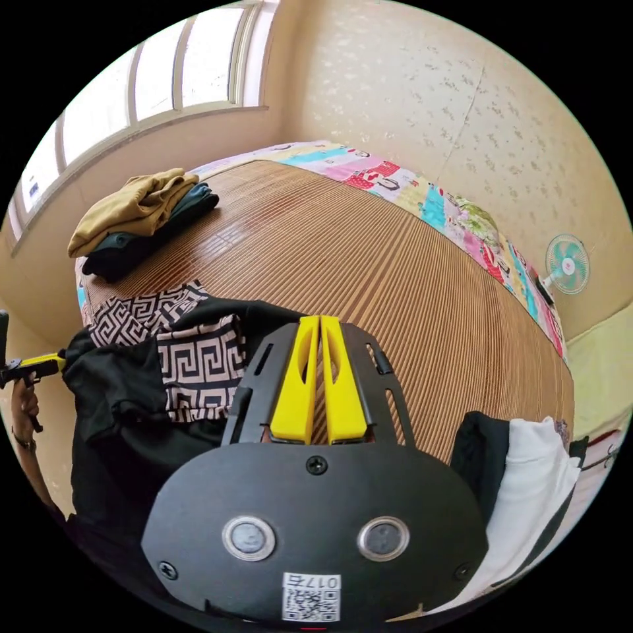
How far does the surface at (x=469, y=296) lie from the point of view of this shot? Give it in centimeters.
37.1 cm
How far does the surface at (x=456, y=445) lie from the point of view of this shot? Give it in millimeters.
199 mm
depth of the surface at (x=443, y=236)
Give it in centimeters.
48.9 cm
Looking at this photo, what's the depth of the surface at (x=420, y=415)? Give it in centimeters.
22.4 cm
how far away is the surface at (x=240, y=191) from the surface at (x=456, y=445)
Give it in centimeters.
75.6 cm
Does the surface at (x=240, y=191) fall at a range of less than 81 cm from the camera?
yes
